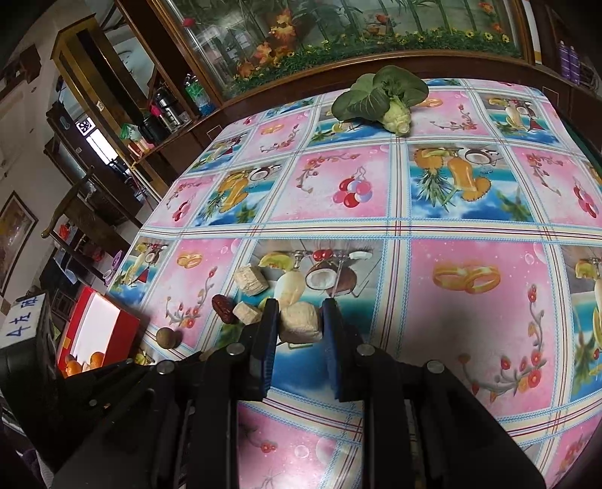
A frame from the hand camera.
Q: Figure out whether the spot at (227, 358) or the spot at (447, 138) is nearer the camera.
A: the spot at (227, 358)
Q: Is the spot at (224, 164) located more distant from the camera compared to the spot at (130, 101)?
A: no
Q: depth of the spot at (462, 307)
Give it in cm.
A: 12 centimetres
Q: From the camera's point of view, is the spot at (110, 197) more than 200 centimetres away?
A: no
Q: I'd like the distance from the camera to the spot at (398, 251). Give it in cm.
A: 17 centimetres
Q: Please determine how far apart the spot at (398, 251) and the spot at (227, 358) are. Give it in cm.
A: 14 centimetres
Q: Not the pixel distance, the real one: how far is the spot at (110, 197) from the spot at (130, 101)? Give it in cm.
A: 124 centimetres
